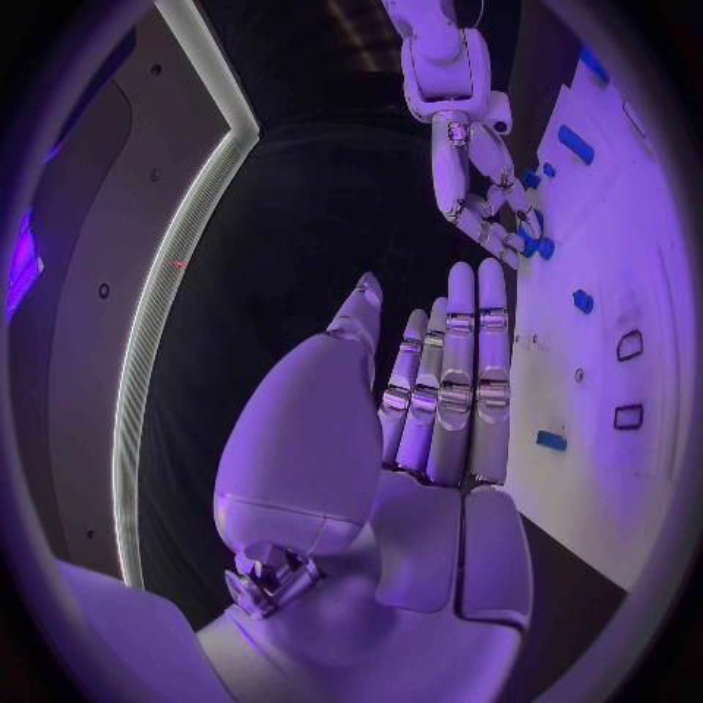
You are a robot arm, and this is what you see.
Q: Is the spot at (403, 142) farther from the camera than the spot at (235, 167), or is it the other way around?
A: spot at (235, 167)
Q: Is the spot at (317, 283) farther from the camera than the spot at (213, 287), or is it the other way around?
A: spot at (213, 287)
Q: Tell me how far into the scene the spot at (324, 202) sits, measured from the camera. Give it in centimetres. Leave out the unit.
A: 74.3
